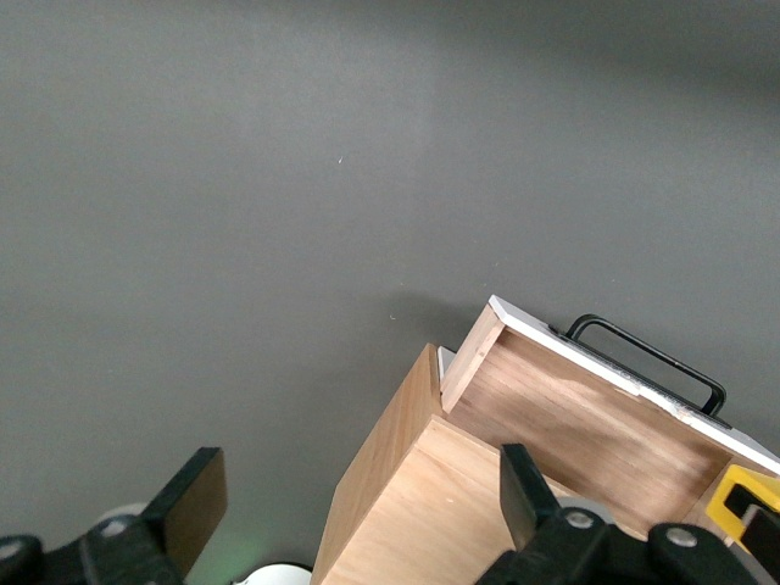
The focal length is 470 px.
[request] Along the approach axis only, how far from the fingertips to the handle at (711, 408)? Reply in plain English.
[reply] Ignoring sideways offset, the handle at (711, 408) is ahead of the fingertips along the gripper's pointing direction by 29.3 cm.
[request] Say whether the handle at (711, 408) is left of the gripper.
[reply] nope
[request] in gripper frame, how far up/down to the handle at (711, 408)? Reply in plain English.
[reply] The gripper's vertical error to the handle at (711, 408), expressed in its own frame, is 7.3 cm down.
